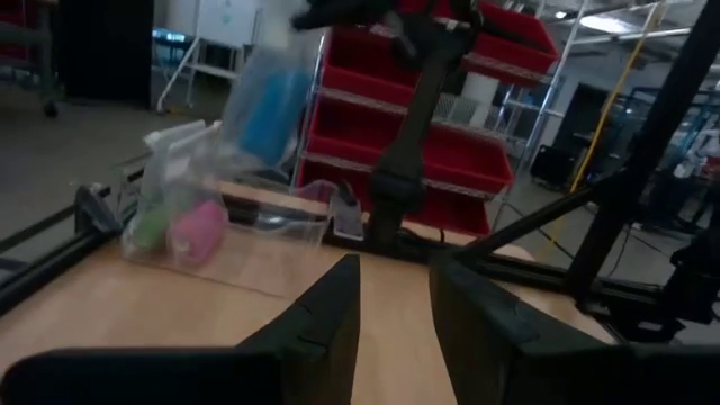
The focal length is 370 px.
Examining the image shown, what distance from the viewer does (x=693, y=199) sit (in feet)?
13.82

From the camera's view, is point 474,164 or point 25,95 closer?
point 474,164

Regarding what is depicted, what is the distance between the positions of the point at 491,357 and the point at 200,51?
5095 mm

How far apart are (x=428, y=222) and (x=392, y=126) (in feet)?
1.88

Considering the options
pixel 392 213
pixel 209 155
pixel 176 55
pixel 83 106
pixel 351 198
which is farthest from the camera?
pixel 176 55

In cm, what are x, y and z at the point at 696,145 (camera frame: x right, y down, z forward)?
(383.8, -69.0, 413.6)

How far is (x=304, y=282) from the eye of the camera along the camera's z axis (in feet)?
1.54

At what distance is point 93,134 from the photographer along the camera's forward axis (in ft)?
9.92

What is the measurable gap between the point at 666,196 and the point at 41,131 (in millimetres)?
6252

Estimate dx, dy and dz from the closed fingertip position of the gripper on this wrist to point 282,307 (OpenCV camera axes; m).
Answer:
(-0.100, 0.097, 0.304)

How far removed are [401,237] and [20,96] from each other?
14.484 feet

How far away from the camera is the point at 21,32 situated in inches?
113.96

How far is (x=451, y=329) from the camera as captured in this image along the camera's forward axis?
0.08 metres

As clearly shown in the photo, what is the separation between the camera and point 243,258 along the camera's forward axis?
484 mm

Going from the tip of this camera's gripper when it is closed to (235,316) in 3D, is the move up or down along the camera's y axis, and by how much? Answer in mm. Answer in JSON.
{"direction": "down", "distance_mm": 98}

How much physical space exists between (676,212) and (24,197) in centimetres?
598.9

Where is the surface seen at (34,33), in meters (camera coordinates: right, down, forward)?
(-2.683, -1.411, 2.955)

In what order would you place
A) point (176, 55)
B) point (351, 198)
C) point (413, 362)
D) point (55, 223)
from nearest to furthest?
point (413, 362) → point (351, 198) → point (55, 223) → point (176, 55)

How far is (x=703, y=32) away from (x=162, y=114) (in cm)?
465.4

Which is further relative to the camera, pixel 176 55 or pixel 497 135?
pixel 176 55

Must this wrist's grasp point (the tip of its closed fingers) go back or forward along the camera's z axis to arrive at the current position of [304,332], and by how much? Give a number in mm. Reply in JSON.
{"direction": "back", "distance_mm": 50}

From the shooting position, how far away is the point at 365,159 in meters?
1.88

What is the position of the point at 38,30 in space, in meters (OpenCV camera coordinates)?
(-2.678, -1.447, 2.990)

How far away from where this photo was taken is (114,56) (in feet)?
12.13

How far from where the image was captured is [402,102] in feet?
5.84

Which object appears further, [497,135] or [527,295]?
[497,135]

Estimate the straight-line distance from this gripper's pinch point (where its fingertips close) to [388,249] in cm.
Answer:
49.4
